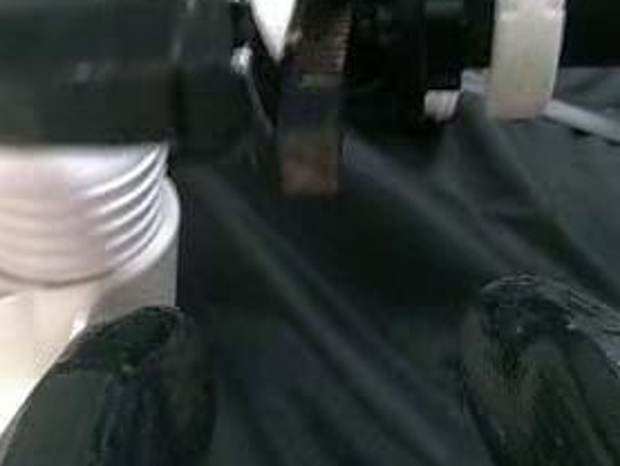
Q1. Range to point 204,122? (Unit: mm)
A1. Approximately 132 mm.

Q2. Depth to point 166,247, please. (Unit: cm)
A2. That's 19.3 cm.

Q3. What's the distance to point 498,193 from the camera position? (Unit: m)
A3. Estimated at 0.265 m.

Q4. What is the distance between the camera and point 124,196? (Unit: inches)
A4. Close to 6.8 in.

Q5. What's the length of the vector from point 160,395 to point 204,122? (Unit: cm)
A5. About 6.0 cm apart.

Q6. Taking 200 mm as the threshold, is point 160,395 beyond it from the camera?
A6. nope

